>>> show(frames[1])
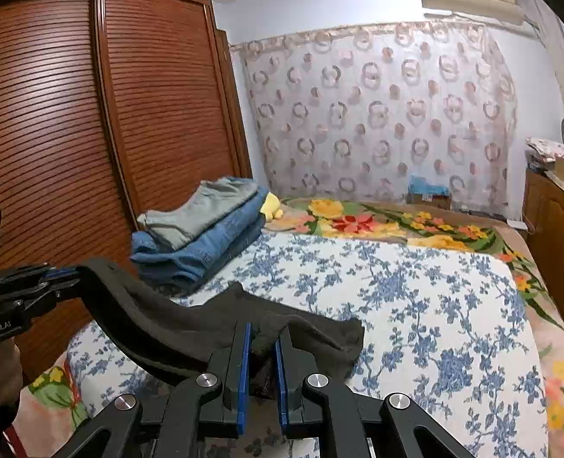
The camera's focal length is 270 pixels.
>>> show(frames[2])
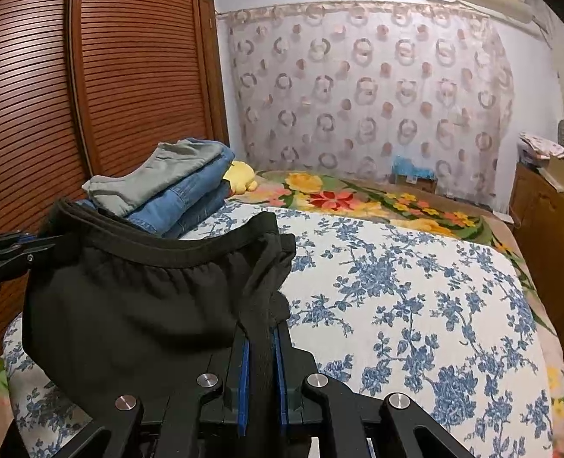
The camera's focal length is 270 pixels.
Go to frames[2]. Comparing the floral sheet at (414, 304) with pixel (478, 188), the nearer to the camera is the floral sheet at (414, 304).
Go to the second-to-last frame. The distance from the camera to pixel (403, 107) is 5.6ft.
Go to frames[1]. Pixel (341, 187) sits 7.1ft from the camera.
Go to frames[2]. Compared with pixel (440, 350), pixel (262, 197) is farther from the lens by 3.3ft.
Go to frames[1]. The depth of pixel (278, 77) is 6.6ft.
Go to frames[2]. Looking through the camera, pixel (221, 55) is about 6.2ft away.
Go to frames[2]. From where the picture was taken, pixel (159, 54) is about 2.8ft away.
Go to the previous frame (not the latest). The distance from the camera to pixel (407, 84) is 5.3ft.
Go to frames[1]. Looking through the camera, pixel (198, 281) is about 1.4ft away.
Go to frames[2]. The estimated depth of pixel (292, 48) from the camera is 5.6ft.
